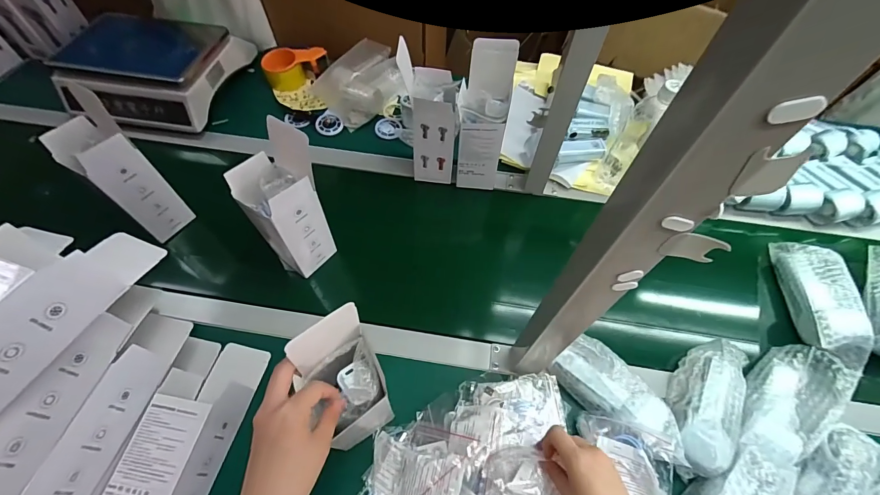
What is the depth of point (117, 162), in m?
0.530
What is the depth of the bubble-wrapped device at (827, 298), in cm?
58.7
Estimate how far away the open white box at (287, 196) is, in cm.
54.7
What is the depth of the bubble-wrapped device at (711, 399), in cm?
49.7
